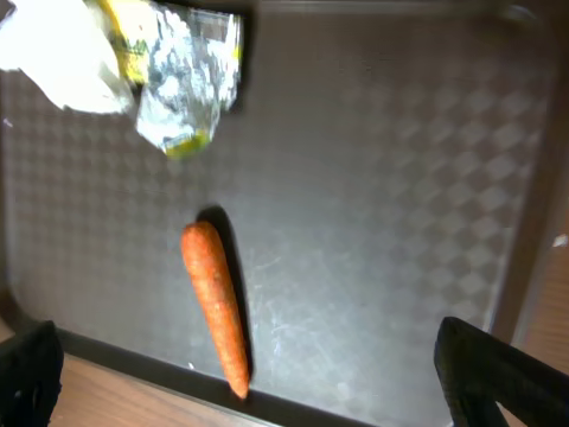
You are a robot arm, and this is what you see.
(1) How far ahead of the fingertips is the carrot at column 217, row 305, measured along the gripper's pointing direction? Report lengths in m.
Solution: Something like 0.142 metres.
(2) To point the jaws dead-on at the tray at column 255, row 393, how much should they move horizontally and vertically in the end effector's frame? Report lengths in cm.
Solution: To line the gripper up with the tray at column 255, row 393 in its own frame, it should move 1.1 centimetres right and 17.8 centimetres down.
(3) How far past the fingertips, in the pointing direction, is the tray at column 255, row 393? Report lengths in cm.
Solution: Roughly 13.9 centimetres ahead of the tips.
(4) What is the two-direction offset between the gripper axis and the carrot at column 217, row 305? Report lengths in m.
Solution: It's 0.016 metres left and 0.097 metres down in the gripper's frame.
